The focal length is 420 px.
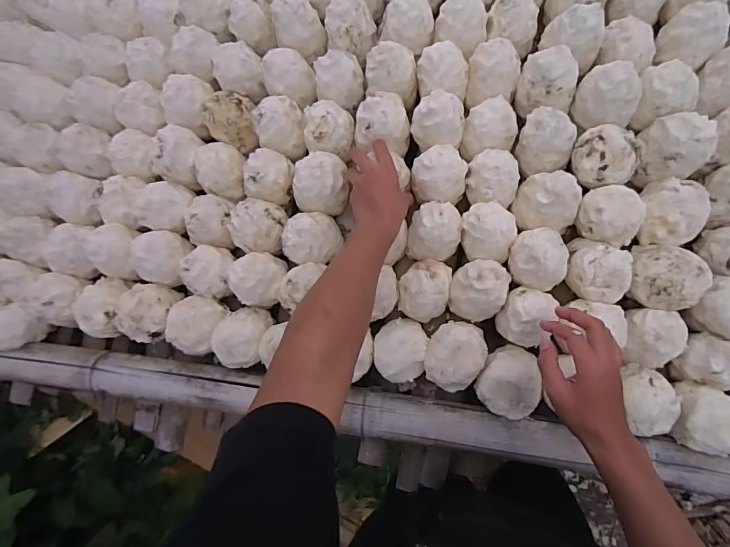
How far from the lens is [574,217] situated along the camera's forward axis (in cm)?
58.9

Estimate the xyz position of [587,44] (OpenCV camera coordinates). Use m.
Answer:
(0.321, -0.329, 0.590)

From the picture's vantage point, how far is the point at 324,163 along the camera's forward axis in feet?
2.094

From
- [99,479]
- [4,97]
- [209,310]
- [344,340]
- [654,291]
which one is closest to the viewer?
[344,340]

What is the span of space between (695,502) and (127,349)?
1455 mm

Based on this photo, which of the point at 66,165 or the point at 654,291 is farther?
the point at 66,165

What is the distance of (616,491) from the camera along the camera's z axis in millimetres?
411

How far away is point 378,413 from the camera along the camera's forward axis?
0.604 meters

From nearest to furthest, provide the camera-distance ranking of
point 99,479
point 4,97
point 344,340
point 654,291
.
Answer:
point 344,340, point 654,291, point 4,97, point 99,479

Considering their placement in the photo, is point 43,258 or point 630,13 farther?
point 43,258

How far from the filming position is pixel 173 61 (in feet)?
2.332

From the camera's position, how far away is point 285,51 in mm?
667

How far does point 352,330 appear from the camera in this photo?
42.4cm

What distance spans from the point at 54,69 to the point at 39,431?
1.221m

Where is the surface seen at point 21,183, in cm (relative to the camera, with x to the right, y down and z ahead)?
(-57.7, -15.1, 72.1)

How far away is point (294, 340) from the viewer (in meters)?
0.378

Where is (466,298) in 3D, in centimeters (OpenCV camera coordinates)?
(14.8, 3.7, 59.8)

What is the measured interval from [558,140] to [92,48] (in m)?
0.774

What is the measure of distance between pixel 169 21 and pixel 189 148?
0.775 ft

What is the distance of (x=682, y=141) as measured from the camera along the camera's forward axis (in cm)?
55.1

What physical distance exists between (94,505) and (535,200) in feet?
5.085

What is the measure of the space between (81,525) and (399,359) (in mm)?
1323

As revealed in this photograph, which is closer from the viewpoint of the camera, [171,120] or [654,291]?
[654,291]
